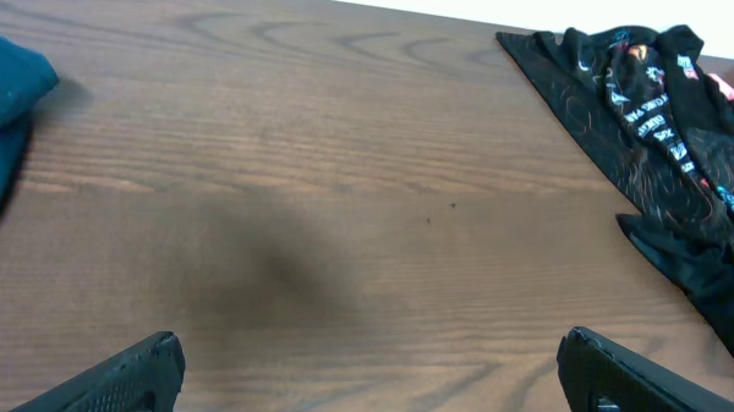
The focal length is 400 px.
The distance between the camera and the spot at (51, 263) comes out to 30 cm.
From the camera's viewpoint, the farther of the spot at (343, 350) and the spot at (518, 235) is the spot at (518, 235).
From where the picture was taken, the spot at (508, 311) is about 37 cm away.
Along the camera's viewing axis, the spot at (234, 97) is 44 cm out.
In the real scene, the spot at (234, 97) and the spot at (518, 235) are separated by 34 cm, point to point.
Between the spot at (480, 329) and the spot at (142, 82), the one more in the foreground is the spot at (480, 329).
